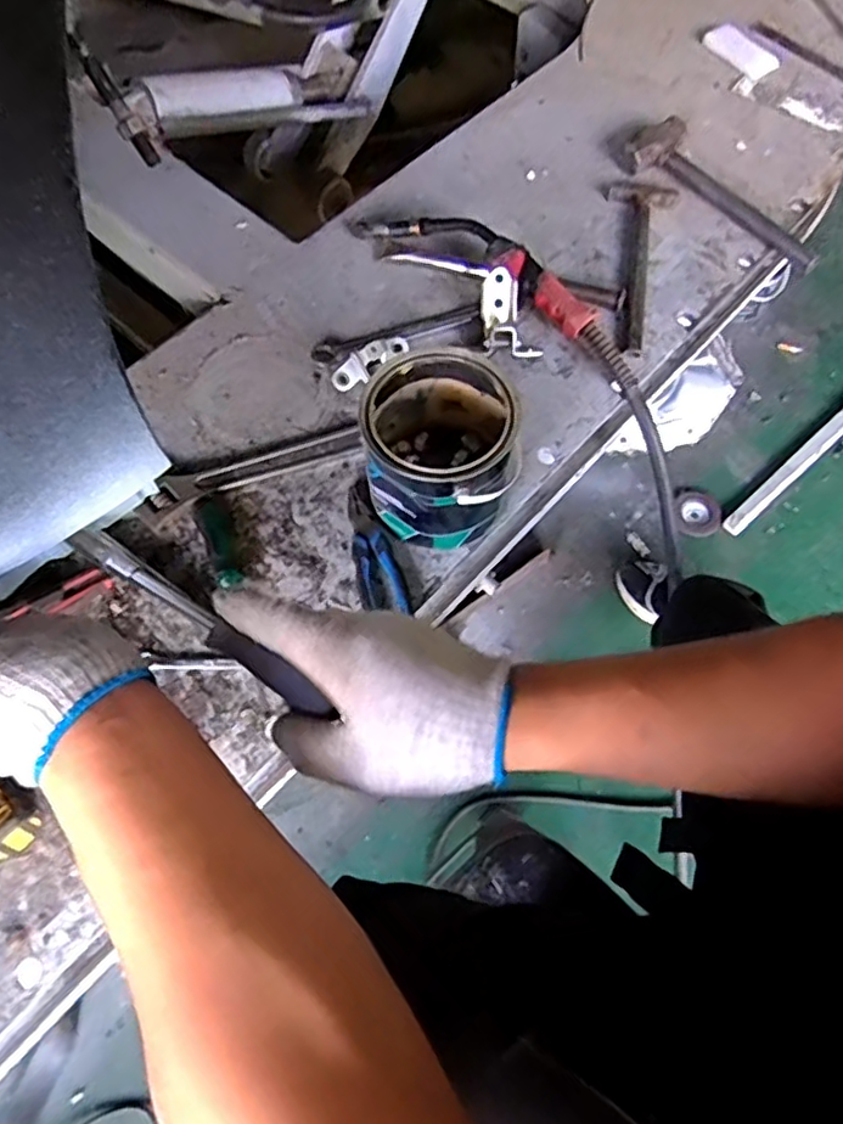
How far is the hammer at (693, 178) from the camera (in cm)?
104.1
